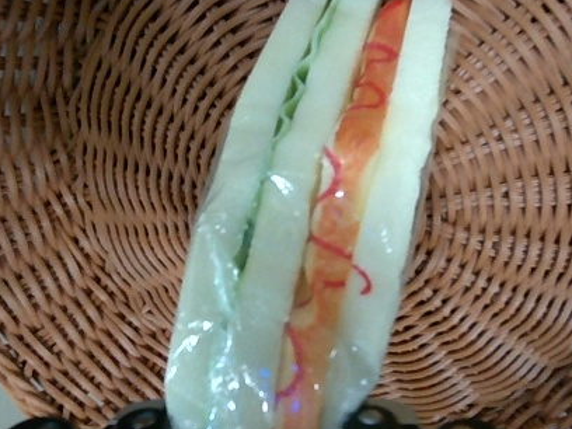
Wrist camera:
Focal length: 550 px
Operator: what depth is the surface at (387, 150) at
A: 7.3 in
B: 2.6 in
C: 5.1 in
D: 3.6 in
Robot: C
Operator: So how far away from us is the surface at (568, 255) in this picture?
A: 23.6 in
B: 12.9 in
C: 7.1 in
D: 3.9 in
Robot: C
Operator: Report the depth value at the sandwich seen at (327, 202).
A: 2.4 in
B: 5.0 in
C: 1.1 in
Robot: B
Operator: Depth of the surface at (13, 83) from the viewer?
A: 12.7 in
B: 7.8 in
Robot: B
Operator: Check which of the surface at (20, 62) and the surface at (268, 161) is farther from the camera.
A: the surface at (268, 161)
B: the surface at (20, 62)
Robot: B
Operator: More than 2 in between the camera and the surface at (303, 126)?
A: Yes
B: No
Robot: A
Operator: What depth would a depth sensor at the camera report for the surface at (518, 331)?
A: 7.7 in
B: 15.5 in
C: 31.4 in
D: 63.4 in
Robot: A
